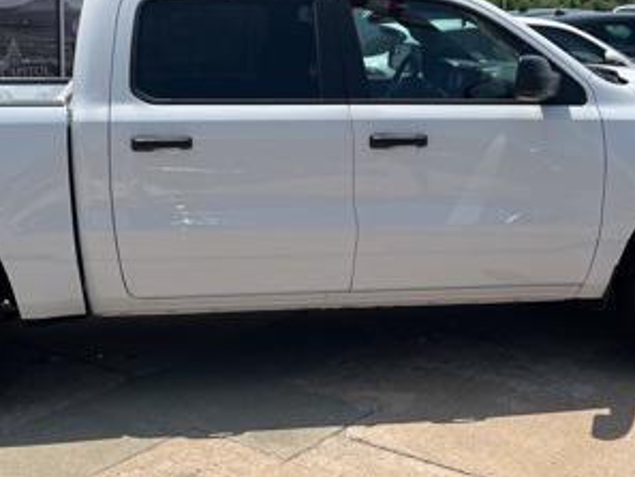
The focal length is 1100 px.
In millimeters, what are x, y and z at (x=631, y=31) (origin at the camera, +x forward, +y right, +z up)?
(17640, 4971, 3300)

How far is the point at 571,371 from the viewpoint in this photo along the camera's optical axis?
5395mm

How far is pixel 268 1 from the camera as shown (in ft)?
15.9

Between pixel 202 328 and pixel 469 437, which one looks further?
pixel 202 328

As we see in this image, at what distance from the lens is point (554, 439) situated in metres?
4.63

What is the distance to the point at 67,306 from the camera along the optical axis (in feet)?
15.4

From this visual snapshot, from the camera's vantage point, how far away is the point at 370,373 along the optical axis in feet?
17.4

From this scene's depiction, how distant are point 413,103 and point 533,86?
1.69 ft

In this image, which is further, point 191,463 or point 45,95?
point 45,95

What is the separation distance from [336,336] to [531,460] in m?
1.62

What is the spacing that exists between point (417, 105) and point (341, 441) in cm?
147

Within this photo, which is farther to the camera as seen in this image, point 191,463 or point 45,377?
point 45,377

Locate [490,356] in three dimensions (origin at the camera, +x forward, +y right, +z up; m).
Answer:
(5.59, 0.85, -0.57)

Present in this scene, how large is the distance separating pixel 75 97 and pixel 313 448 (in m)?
1.75

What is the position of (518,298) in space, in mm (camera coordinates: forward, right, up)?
(5174, 915, -267)

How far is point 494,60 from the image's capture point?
503 centimetres

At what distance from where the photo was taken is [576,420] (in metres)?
4.82

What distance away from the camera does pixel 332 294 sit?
4.93 m

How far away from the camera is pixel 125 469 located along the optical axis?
426 centimetres

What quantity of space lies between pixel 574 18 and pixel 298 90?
539 inches

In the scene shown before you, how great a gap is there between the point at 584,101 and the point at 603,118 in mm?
113
